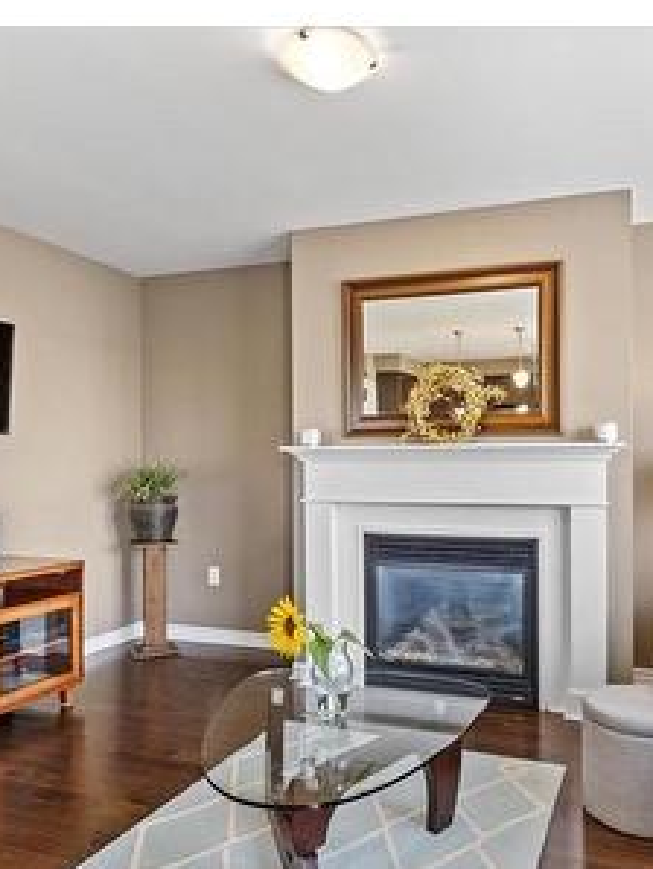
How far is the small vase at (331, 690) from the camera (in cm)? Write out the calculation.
Edges: (332, 647), (339, 725)
Real size ≈ 24.4 cm
Size in the image = √((339 - 332)² + (725 - 647)²) = 78 px
Focal length ≈ 670 px
Distance = focal length × real size / size in the image = 670 × 24.4 / 78 = 209.6 cm
